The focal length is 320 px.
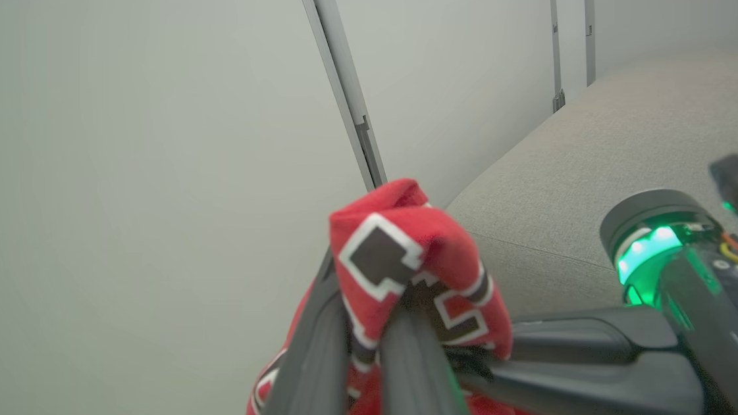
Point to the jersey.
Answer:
[403,258]

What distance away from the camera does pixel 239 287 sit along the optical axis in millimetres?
589

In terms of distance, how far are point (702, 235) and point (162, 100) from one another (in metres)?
0.579

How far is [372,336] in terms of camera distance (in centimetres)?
6.5

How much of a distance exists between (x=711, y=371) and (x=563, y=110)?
846 mm

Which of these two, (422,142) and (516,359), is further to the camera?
(422,142)

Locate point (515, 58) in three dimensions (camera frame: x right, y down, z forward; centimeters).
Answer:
(51.5, -52.5, 111.7)

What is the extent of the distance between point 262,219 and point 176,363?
280 millimetres

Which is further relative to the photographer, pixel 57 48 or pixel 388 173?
pixel 388 173

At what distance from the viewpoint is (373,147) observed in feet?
2.510

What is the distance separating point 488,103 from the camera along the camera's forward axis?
1061mm

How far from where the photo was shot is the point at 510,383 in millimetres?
88

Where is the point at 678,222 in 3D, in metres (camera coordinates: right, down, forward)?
(0.118, 0.006, 0.117)

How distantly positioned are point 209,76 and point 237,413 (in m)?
0.621

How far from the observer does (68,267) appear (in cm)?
41.9

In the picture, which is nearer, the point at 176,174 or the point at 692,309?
the point at 692,309

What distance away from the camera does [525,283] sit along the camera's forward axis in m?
0.444

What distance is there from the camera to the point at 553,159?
22.46 inches
